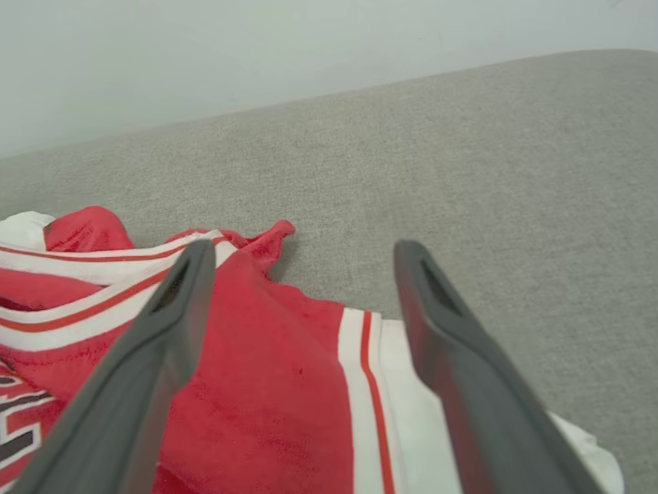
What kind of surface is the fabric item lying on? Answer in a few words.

A grey fabric-like surface

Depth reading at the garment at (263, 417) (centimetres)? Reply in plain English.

About 14.9 cm from the camera.

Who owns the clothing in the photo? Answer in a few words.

Can't tell from the photo

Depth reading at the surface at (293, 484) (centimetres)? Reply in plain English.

Depth: 14.1 cm.

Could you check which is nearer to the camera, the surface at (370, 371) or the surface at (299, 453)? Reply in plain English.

It looks like the surface at (299, 453) is nearer.

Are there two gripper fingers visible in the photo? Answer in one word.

Yes

